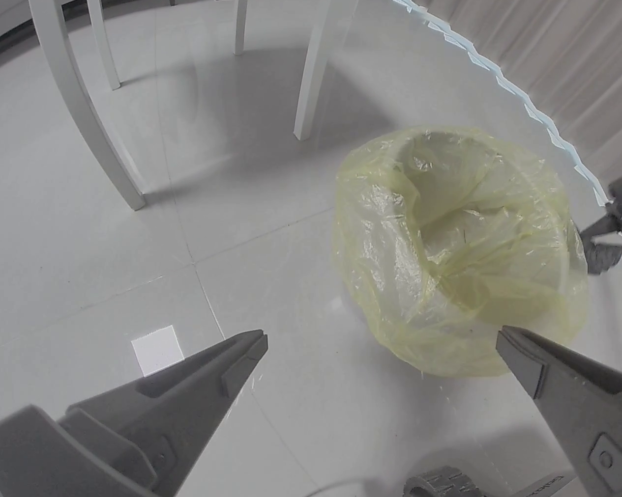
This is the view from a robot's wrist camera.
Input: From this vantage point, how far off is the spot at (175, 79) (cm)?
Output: 51.8 centimeters
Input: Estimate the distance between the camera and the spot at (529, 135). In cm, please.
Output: 71.1 centimeters
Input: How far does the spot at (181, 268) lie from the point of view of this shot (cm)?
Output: 37.9 centimeters
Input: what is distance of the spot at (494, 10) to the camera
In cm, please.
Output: 71.5 centimeters
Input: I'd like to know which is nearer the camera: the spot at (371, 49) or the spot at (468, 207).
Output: the spot at (468, 207)
